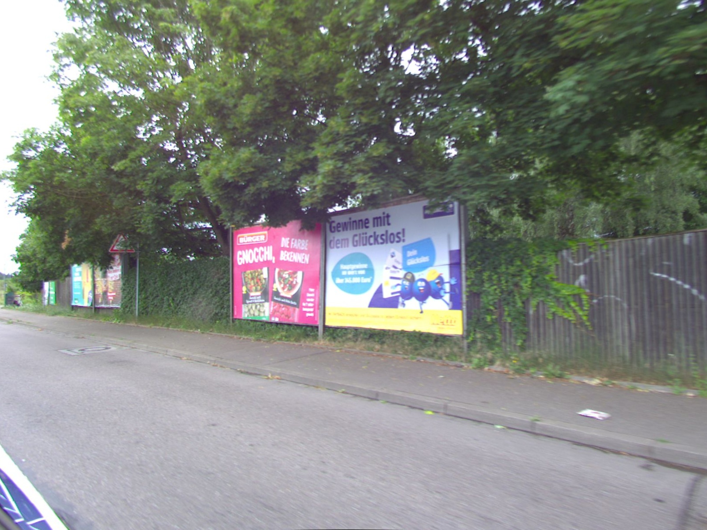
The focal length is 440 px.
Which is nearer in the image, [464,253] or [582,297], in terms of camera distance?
[582,297]

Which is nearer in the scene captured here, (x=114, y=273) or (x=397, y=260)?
(x=397, y=260)

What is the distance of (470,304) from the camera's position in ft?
25.5

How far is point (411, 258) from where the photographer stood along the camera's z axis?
8.70m

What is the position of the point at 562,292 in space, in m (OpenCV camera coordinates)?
(3.23, 0.41, 6.85)

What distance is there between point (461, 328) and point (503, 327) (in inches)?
28.3

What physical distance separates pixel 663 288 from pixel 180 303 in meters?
13.6

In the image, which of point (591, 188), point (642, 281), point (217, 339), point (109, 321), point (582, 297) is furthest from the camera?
point (109, 321)

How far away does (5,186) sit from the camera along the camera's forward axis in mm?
12656

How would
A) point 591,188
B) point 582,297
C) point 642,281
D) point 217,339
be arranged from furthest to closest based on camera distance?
point 217,339
point 591,188
point 582,297
point 642,281

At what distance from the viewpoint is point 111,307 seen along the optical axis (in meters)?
19.4

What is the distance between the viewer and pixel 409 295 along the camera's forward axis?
28.4 ft

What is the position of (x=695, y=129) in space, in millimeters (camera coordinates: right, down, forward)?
(5456, -2105, 7073)

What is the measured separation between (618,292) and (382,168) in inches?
154

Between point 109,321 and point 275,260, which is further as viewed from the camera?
point 109,321

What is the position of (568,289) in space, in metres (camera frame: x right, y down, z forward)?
(3.32, 0.37, 6.83)

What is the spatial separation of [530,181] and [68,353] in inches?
413

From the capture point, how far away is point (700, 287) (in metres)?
5.79

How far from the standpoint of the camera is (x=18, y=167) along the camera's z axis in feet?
49.3

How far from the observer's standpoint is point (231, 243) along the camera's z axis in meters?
15.3

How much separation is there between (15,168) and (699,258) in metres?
18.9

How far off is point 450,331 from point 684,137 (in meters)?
4.92

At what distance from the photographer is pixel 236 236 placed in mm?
15147
